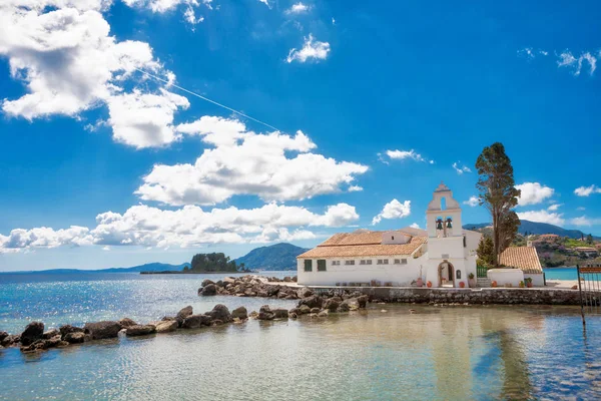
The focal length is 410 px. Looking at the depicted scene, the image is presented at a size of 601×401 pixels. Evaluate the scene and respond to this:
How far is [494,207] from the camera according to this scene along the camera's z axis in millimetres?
44406

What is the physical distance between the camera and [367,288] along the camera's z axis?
135ft

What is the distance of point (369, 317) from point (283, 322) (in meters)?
6.31

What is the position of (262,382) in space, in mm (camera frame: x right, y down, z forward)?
(-1344, 6504, 14750)

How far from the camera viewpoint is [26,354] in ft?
67.4

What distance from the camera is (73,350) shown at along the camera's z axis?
21109 mm

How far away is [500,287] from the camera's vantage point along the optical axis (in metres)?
37.2

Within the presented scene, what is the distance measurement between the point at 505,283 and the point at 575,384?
85.8ft

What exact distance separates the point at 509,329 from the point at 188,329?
19.4m

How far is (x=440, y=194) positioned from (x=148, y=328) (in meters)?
27.2

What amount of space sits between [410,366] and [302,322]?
530 inches

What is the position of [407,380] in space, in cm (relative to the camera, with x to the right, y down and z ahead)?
(372, 627, 1437)

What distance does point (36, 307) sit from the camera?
49.6 m

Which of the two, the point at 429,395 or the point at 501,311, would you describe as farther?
the point at 501,311

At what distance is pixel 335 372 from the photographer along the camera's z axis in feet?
51.1

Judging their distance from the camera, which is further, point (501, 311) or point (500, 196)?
point (500, 196)

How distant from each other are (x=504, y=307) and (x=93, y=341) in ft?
98.5

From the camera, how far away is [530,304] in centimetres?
3391

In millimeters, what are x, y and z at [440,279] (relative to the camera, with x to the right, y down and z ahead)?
(13313, 7492, 39281)

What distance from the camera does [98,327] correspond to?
24297 mm

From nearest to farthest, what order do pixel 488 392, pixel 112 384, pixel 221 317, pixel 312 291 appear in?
1. pixel 488 392
2. pixel 112 384
3. pixel 221 317
4. pixel 312 291

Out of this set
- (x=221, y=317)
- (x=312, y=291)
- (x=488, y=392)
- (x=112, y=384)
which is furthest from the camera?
(x=312, y=291)

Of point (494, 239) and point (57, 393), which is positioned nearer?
point (57, 393)
